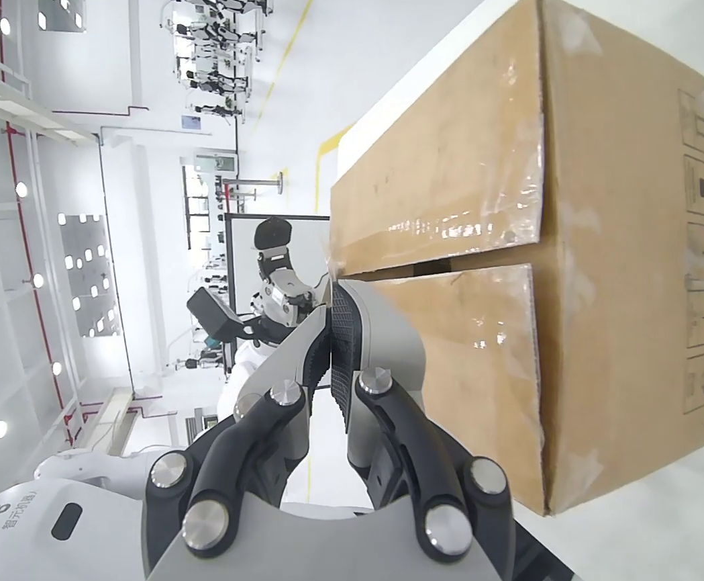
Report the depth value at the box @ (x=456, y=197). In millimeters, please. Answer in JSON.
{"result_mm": 200}
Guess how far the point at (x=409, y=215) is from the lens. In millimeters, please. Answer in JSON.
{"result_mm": 251}
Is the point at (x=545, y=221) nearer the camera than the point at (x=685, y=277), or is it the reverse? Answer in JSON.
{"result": "point at (x=545, y=221)"}
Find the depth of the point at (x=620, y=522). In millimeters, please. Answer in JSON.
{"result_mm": 268}
